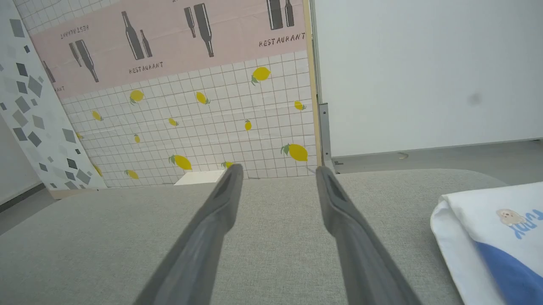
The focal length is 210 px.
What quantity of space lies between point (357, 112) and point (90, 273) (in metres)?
1.05

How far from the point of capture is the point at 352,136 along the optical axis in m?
1.06

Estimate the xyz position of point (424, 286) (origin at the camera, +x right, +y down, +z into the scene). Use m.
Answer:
(0.151, 0.133, 0.201)

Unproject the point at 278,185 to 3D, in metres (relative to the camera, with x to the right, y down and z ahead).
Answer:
(0.014, 0.071, 0.437)

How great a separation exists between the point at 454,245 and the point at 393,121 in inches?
36.06

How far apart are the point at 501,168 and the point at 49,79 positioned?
7.318 ft

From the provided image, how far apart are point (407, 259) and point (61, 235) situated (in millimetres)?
576

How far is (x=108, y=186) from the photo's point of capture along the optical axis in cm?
125.7

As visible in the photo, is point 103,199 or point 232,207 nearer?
point 232,207

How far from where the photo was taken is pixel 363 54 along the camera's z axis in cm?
89.9

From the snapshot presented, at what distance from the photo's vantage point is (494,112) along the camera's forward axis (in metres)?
0.91

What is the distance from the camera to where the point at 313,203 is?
1.148 ft

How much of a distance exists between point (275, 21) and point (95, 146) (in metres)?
1.15

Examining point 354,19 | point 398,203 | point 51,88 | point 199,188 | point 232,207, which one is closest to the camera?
point 232,207

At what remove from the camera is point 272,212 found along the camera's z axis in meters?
0.34

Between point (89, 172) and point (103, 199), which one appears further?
point (89, 172)

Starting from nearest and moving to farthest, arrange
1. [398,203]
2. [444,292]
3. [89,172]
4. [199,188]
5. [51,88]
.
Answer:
1. [444,292]
2. [398,203]
3. [199,188]
4. [51,88]
5. [89,172]

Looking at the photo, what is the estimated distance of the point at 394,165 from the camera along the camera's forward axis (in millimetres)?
1107

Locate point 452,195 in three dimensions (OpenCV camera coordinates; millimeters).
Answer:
(208, 50, 237)

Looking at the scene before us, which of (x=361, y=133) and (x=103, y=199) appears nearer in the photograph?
(x=103, y=199)

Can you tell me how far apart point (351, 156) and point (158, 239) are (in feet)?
3.30

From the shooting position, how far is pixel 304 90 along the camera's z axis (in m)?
0.84

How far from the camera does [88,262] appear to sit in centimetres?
29.9
